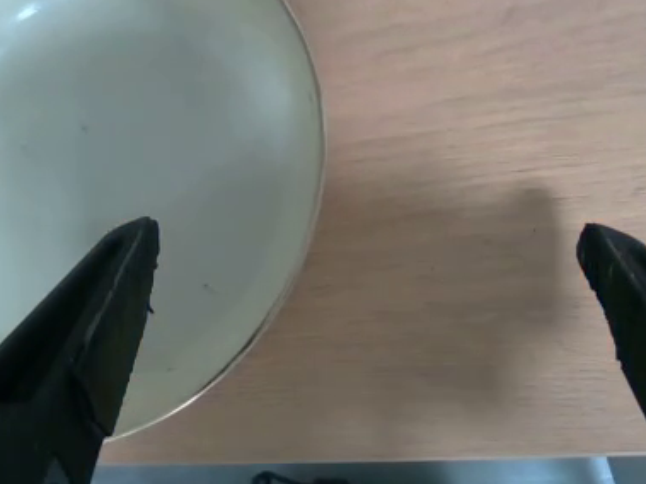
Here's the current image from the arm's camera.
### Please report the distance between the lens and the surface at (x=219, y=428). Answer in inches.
around 6.6in

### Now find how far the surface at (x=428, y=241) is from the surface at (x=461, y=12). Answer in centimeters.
around 7.9cm

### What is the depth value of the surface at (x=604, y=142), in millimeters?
around 166mm

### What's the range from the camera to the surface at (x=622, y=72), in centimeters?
around 17.0cm

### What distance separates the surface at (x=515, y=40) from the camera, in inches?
around 7.1in

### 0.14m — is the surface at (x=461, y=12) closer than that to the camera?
no

